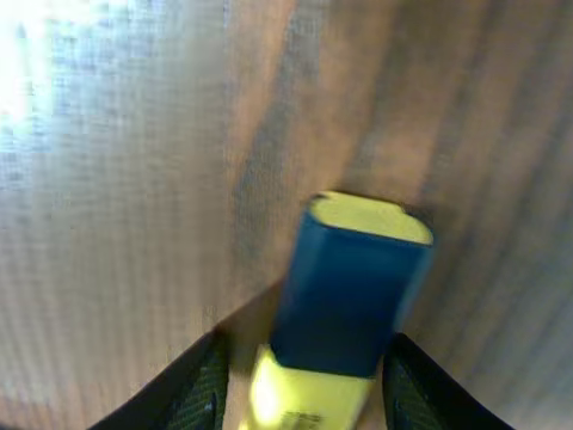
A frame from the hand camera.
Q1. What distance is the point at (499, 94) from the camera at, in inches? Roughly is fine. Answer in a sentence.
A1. From the lens, the point at (499, 94) is about 3 inches away.

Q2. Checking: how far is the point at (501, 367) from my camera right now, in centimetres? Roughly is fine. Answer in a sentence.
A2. The camera sees the point at (501, 367) at a depth of 10 centimetres.

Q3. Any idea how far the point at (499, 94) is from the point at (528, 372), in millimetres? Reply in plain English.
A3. Straight-line distance, the point at (499, 94) to the point at (528, 372): 78 millimetres.

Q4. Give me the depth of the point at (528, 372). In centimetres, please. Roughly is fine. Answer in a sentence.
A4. The depth of the point at (528, 372) is 10 centimetres.

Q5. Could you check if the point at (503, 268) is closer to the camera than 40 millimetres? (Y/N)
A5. N

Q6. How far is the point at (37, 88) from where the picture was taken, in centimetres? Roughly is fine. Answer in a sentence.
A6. The point at (37, 88) has a depth from the camera of 7 centimetres.

